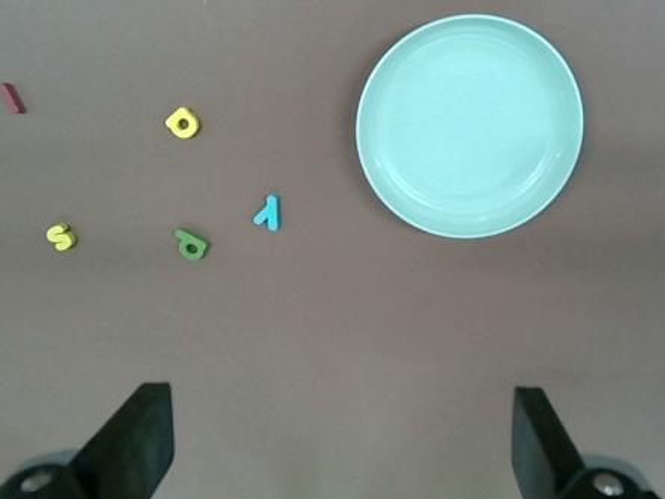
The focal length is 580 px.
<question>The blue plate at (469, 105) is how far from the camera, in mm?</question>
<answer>I'd say 521 millimeters.</answer>
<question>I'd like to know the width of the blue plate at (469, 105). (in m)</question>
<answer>About 0.198 meters across.</answer>
